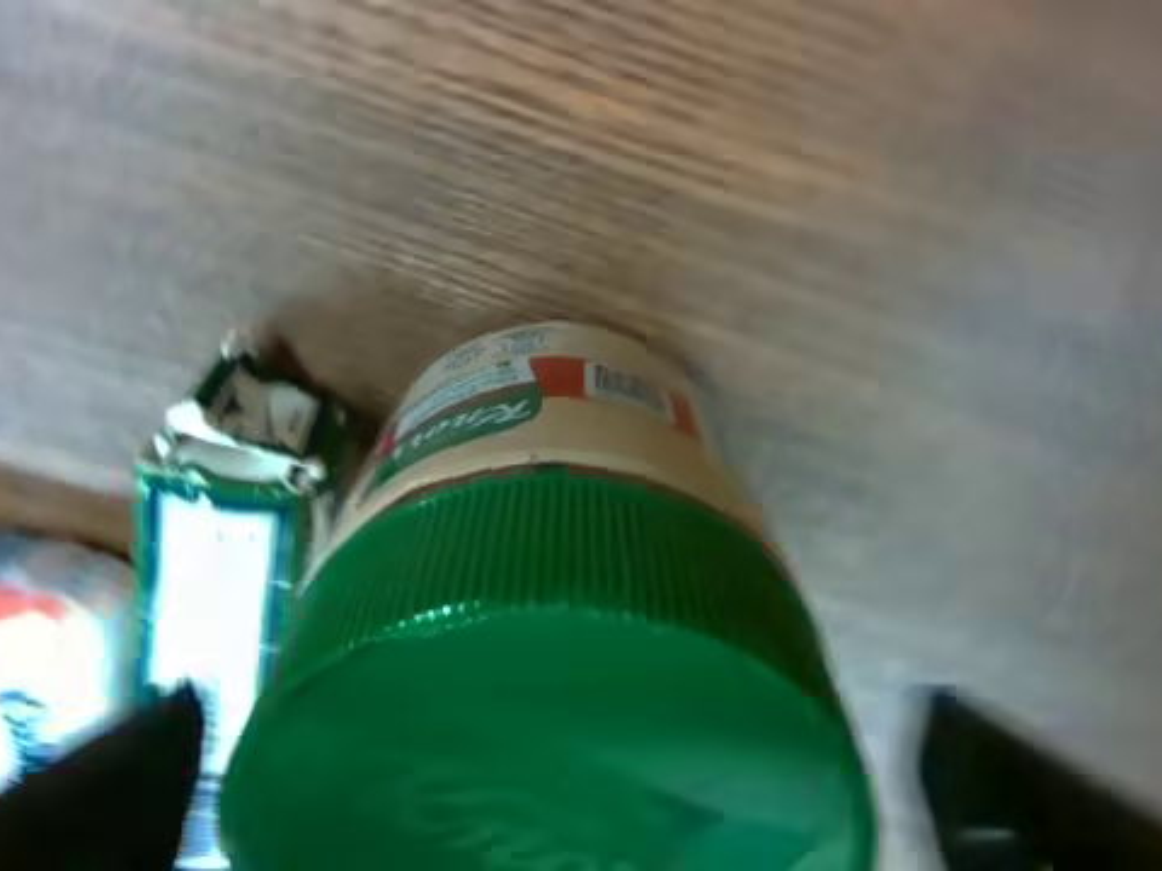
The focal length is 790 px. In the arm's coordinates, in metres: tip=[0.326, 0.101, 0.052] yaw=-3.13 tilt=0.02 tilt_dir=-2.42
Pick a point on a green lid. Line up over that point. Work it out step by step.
Green lid: pixel (548, 678)
Going straight down, the gripper lands at: (560, 720)
Gap right in the picture ≈ -0.002 m
Gap up in the picture ≈ 0.024 m
Picture right, in the arm's axes = (cos(yaw), sin(yaw)) = (cos(-3.13), sin(-3.13)) = (-1.000, -0.012)
Picture up, in the arm's axes = (-sin(yaw), cos(yaw)) = (0.012, -1.000)
Move = gap right · picture right + gap up · picture up = -0.002 · (-1.000, -0.012) + 0.024 · (0.012, -1.000) = (0.002, -0.024) m
Target = tip + move = (0.326, 0.101) + (0.002, -0.024) = (0.328, 0.077) m
Distance to move = √(0.002² + (-0.024)²) = 0.024 m
Already lined up (within 0.02 m)? 0.024 ≥ 0.02, so no
